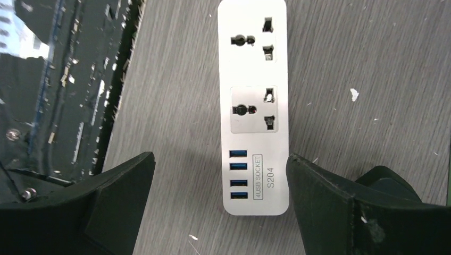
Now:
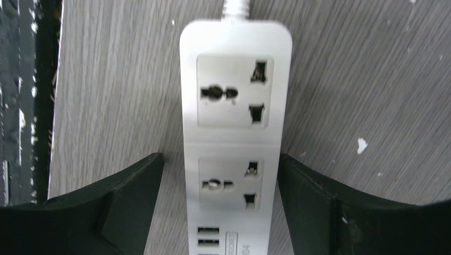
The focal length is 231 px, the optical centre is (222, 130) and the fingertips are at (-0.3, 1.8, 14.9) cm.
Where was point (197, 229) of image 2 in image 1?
[229, 153]
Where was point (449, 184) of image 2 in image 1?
[439, 125]
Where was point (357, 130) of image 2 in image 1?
[347, 81]
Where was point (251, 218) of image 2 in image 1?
[272, 139]
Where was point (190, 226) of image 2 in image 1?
[223, 150]
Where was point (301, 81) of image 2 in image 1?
[299, 47]
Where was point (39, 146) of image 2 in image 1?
[109, 108]
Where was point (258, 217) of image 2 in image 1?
[278, 137]
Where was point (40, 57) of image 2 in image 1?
[122, 44]
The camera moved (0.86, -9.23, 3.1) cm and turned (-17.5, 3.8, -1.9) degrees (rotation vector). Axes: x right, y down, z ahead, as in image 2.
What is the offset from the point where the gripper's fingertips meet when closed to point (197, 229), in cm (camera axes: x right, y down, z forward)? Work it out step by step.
Same point in image 1: (229, 153)
Lens distortion: small
Corrected for the turn = (229, 153) rotated by (17.5, -3.8, 1.9) degrees = (214, 82)
Parallax in y = 82 - 229 = -147 px
Pixels from centre = 82 - 130 = -48 px
Depth = (focal length · move down - pixels from centre · move ahead) / parallax = (231 · (-9.23) - (-48) · 3.1) / (-147) = (-2132.13 - (-148.8)) / (-147) = -1983.33 / (-147) = 13.5 cm
Right of the camera = (x - centre x) · depth / focal length = (197 - 222) · 13.5 / 231 = -1.5 cm
Down from the camera = (y - centre y) · depth / focal length = (229 - 130) · 13.5 / 231 = 5.8 cm
Offset = (right, down, depth) - fingertips = (-1.5, 5.8, 13.5) - (-0.3, 1.8, 14.9) = (-1.2, 4.0, -1.4) cm
Between the fingers? maybe
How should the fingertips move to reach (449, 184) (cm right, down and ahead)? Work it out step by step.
Same point in image 1: (439, 125)
Lens distortion: small
Corrected for the turn = (439, 125) rotated by (17.5, -3.8, 1.9) degrees = (422, 61)
Parallax in y = 61 - 184 = -123 px
Pixels from centre = 61 - 130 = -69 px
Depth = (focal length · move down - pixels from centre · move ahead) / parallax = (231 · (-9.23) - (-69) · 3.1) / (-123) = (-2132.13 - (-213.9)) / (-123) = -1918.23 / (-123) = 15.6 cm
Right of the camera ≈ 15.5 cm
Down from the camera ≈ 3.7 cm
Offset = (right, down, depth) - fingertips = (15.5, 3.7, 15.6) - (-0.3, 1.8, 14.9) = (15.8, 1.9, 0.7) cm
Between the fingers? no
